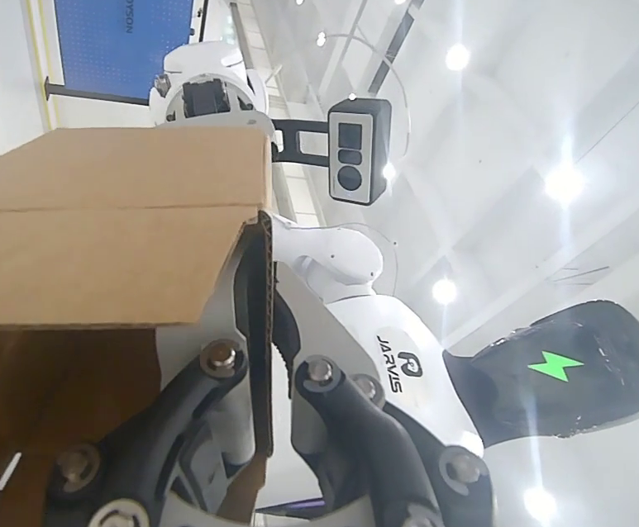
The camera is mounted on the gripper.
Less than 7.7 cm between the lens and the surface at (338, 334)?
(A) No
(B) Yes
(A) No
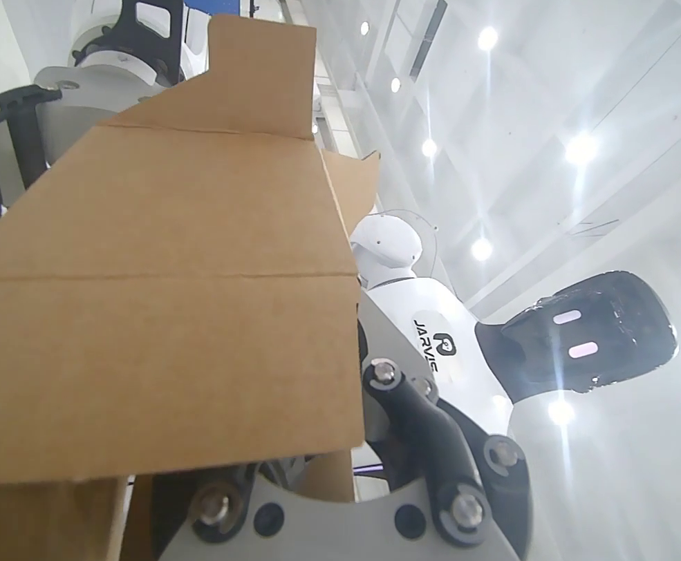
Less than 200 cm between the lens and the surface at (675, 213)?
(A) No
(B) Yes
(A) No
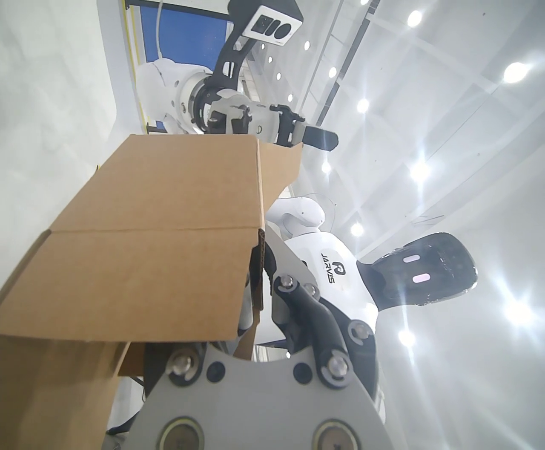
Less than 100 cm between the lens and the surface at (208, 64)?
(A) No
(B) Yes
(A) No
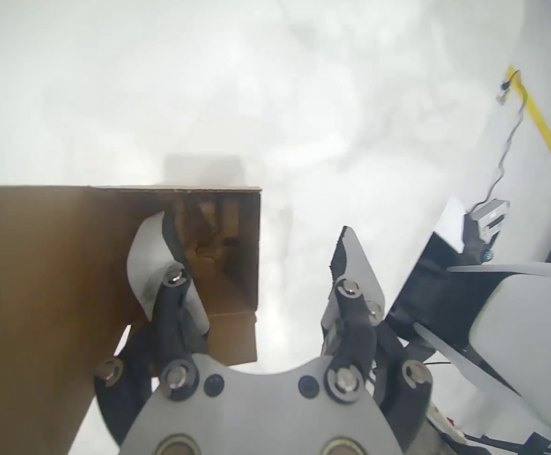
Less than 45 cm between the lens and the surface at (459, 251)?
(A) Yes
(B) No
(B) No
